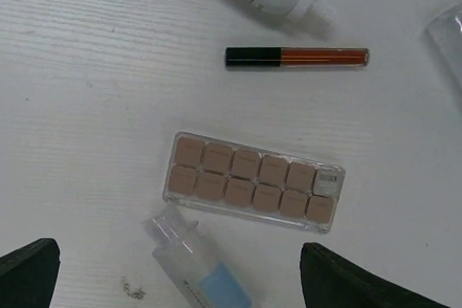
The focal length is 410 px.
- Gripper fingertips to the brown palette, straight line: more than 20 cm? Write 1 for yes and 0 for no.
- 0
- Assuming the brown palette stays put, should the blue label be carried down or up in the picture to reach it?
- up
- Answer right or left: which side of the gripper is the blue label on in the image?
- right
